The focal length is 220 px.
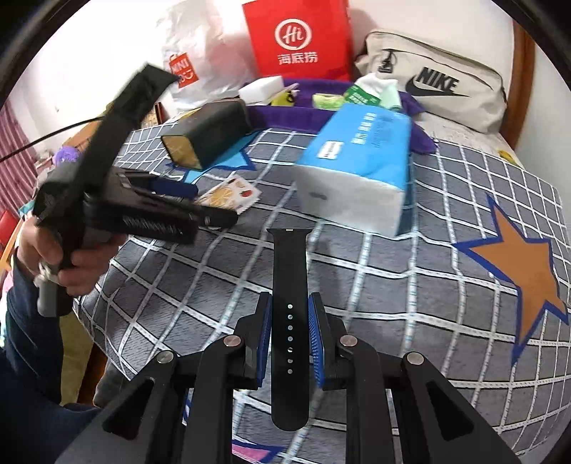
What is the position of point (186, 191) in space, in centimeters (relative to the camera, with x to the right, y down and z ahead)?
(-11.9, -5.9, 22.9)

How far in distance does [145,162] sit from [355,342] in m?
0.457

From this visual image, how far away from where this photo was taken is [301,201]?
0.190 metres

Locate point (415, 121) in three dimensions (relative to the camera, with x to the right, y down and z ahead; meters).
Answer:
(0.226, -0.218, 0.304)

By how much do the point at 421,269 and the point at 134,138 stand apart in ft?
2.153

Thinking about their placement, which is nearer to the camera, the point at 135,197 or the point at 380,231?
the point at 135,197

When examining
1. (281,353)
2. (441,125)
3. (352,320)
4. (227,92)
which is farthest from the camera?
(227,92)

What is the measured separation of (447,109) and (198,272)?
517 millimetres

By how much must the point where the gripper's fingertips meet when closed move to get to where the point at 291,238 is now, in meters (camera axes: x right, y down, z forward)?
(0.000, -0.039, 0.021)

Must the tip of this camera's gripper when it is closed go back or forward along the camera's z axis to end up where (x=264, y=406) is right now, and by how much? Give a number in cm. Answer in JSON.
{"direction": "back", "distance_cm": 2.4}

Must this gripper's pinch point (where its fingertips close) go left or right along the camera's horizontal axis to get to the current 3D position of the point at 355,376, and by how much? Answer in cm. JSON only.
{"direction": "right", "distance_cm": 2.0}

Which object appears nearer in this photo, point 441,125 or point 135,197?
point 135,197

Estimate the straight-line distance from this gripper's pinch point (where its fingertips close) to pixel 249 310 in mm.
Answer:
43

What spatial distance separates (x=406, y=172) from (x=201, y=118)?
0.880 feet

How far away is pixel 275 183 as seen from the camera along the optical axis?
235 mm

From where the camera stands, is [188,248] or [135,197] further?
[188,248]

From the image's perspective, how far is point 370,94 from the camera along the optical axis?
28.4 centimetres

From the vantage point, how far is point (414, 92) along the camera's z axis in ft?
1.025

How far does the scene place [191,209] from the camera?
14.6 cm

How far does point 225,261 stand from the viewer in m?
0.183

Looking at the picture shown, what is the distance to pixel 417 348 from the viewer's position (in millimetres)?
106

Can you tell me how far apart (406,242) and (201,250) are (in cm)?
18.2

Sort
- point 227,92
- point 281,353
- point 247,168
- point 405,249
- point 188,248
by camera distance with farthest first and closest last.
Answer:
point 227,92
point 247,168
point 188,248
point 405,249
point 281,353

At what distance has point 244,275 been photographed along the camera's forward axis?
173mm

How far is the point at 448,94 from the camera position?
277 millimetres

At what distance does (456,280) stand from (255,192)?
0.678ft

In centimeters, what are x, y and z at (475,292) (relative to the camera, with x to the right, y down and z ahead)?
(14.1, 3.7, 11.9)
